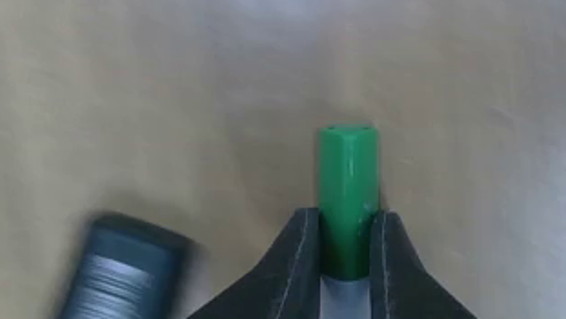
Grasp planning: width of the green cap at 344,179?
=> About 1.2 cm
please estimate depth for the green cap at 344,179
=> About 13.8 cm
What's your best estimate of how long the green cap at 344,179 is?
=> About 3.0 cm
